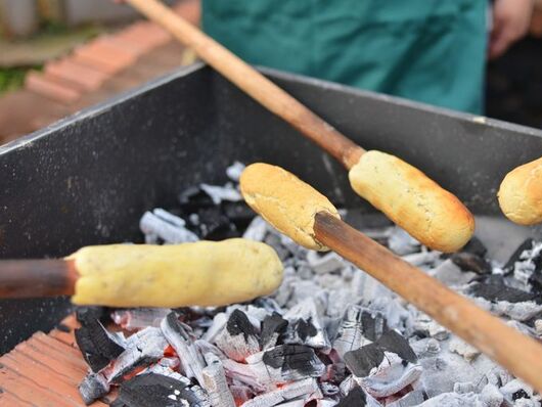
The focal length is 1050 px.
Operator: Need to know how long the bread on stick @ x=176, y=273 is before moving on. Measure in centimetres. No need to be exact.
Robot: roughly 15 centimetres
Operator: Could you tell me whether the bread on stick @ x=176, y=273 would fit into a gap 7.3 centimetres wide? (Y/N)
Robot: Y
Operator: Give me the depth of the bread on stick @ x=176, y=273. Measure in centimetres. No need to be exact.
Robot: roughly 79 centimetres
